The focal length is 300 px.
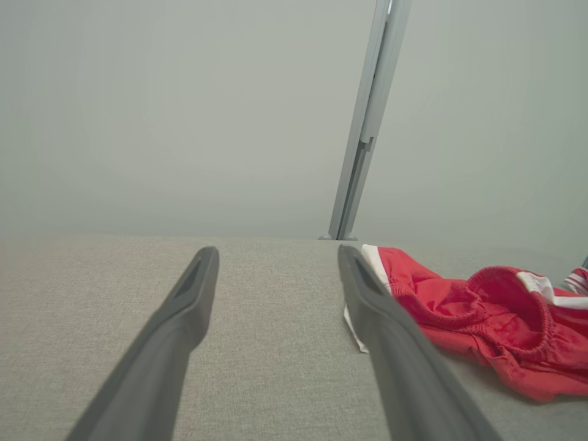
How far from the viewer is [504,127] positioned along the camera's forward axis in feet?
2.585

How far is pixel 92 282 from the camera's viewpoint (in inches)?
12.03

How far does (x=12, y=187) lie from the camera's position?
58.8 cm

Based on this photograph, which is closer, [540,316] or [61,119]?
[540,316]

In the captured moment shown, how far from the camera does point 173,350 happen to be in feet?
0.216

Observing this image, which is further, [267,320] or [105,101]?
[105,101]

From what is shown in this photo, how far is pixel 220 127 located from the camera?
642 mm

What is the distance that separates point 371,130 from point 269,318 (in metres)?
0.578

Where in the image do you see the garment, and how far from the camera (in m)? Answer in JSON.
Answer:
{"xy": [504, 324], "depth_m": 0.268}

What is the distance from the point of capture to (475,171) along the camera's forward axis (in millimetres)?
828

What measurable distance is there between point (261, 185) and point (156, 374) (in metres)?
0.669

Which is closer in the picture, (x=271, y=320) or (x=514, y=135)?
(x=271, y=320)

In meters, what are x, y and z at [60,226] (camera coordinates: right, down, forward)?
(-0.521, 0.014, 0.640)

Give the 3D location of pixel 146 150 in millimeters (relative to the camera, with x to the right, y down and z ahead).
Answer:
(-311, -146, 625)

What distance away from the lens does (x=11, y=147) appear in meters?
0.559

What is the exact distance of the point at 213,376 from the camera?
0.721 ft

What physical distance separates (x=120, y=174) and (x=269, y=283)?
482 mm

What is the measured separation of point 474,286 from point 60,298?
40.6cm
